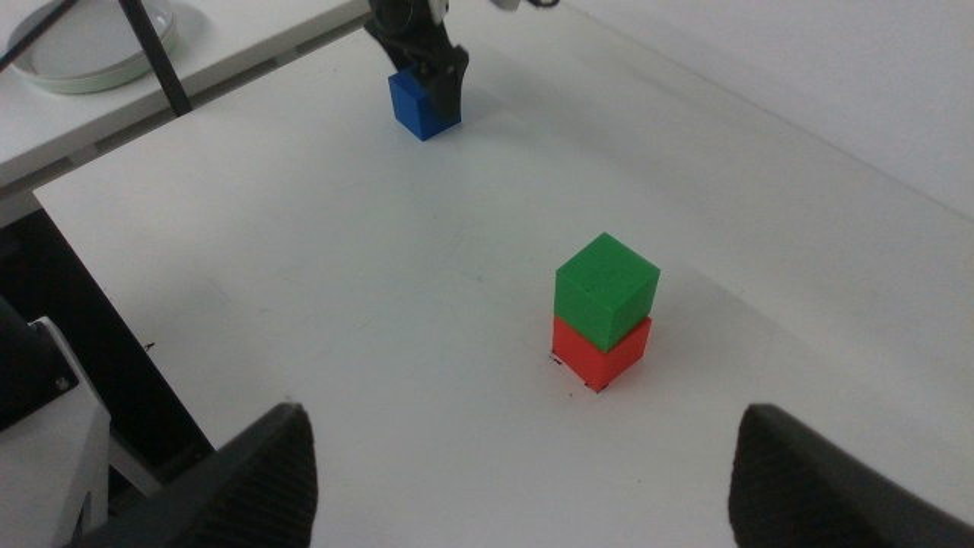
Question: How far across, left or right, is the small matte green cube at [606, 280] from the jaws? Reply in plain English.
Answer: I'd say 7 cm to the right.

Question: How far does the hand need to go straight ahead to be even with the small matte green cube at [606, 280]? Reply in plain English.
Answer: 32 cm forward.

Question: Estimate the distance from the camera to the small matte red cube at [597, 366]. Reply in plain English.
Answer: It's roughly 49 cm from the lens.

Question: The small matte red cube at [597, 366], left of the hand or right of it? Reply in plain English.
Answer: Going by the photo, right.

